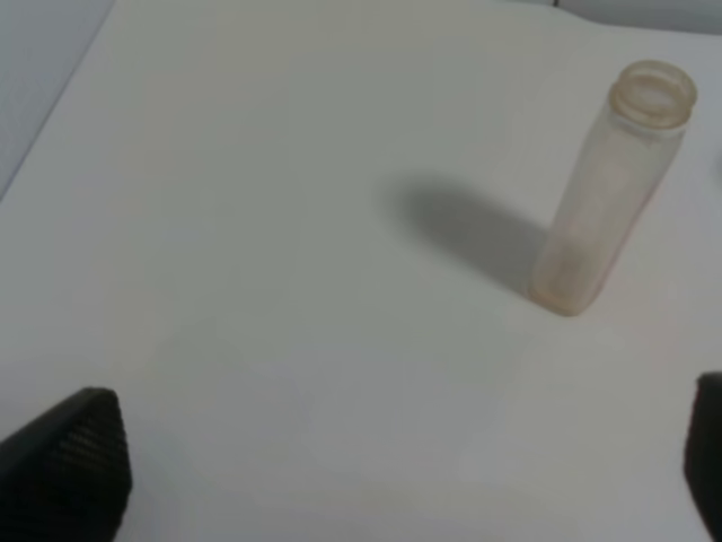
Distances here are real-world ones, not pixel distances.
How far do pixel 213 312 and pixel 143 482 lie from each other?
0.097 metres

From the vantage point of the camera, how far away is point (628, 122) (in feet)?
0.965

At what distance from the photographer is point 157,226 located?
0.411 meters

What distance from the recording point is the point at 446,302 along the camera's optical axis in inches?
14.88

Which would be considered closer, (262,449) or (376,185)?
(262,449)

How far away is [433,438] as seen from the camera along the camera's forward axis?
1.060 feet

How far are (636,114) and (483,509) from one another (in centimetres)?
18.2

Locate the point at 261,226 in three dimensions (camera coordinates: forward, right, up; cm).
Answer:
(41.3, -5.9, 2.4)

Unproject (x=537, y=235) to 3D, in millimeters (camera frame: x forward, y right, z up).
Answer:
(414, 107, 19)

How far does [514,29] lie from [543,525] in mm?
400

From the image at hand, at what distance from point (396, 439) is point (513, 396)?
0.063 meters

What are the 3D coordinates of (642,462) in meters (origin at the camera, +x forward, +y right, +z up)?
(0.319, 0.130, -0.090)

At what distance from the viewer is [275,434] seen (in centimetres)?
32.2

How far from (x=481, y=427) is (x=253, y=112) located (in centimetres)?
27.5

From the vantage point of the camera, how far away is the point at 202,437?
12.61 inches

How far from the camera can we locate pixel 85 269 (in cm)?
38.7

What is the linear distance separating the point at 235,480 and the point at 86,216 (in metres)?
0.198

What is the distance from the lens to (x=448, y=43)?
1.777ft

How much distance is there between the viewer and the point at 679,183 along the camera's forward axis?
1.471 feet
